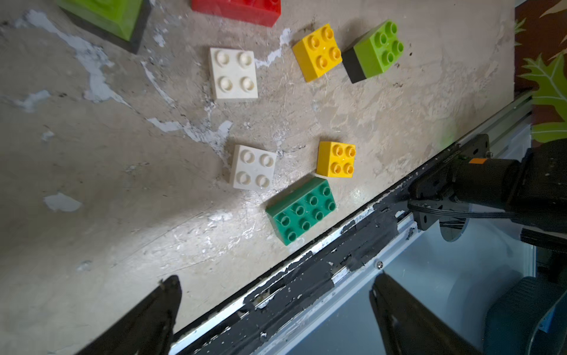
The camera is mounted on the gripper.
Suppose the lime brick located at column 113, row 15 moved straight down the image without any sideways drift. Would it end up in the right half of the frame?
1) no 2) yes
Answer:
1
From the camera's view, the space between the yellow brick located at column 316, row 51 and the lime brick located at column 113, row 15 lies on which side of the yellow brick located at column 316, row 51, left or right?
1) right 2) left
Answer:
2
